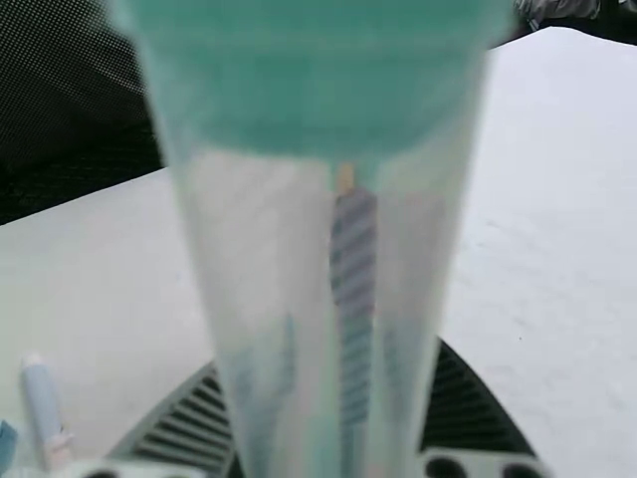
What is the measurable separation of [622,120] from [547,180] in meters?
0.13

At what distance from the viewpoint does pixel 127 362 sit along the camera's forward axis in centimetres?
27.5

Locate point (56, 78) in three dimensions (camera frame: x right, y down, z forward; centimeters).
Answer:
(-35.2, -21.7, 60.2)

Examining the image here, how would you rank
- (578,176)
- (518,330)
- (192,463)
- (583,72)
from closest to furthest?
(192,463) < (518,330) < (578,176) < (583,72)

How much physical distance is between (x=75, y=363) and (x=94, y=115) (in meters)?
0.48

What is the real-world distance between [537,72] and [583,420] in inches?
17.70

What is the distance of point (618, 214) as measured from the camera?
327 mm

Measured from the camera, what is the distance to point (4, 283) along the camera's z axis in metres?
0.35

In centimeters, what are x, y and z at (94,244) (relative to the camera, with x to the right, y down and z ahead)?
(-18.7, 0.3, 37.3)

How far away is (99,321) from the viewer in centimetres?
30.5

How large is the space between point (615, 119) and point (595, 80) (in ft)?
0.33

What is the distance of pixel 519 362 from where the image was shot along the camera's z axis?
0.24 m

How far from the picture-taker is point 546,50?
586 mm

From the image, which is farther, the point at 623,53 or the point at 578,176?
the point at 623,53

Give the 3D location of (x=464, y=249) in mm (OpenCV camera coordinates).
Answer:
(98, 6, 304)

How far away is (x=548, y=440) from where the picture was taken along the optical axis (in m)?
0.21

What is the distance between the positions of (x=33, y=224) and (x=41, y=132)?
29.9 cm

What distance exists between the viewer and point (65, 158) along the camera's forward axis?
2.209 feet

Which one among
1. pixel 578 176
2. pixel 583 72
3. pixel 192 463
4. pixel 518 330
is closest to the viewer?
pixel 192 463

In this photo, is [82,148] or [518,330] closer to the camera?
[518,330]

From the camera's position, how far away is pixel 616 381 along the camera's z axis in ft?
0.75

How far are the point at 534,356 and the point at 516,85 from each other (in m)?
0.38
